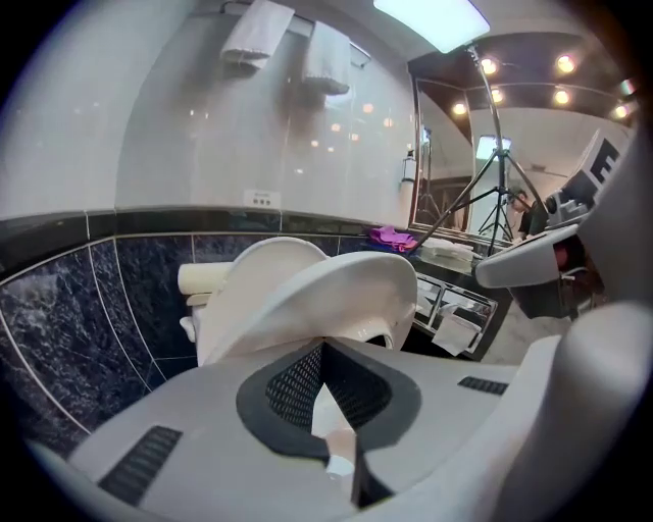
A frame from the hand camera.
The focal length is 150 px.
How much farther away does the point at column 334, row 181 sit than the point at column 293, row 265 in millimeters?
The gap is 206 millimeters.
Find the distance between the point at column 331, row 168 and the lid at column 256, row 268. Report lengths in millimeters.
Around 415 millimeters, point to point.
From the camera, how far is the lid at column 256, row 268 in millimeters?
It's roughly 249 millimeters from the lens.
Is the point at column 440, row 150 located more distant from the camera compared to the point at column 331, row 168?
yes
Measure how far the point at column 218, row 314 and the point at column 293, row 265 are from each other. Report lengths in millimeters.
They're about 154 millimeters apart.
